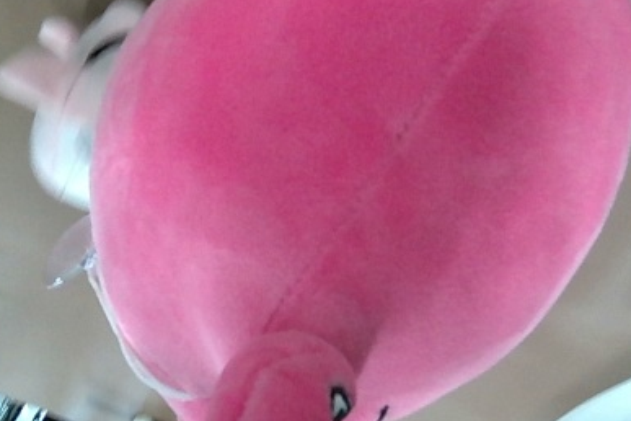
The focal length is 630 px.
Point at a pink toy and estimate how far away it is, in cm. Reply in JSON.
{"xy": [367, 124], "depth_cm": 13.6}
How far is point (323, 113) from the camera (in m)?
0.14
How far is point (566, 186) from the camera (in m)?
0.15
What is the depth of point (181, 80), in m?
0.14
